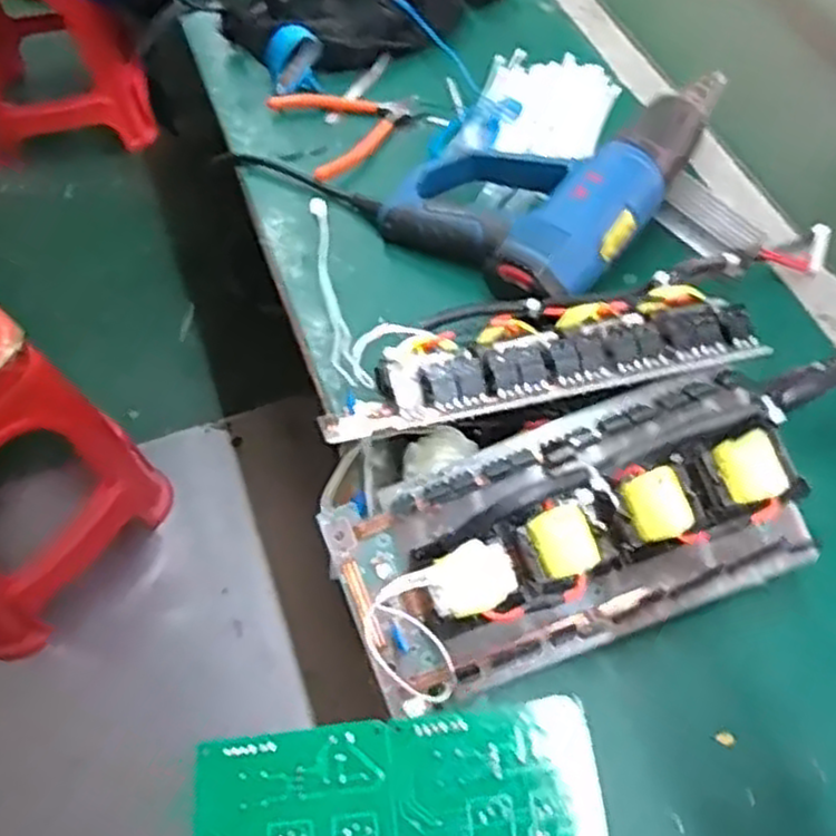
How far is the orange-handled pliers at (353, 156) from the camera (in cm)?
82.7
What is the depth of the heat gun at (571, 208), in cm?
72.3
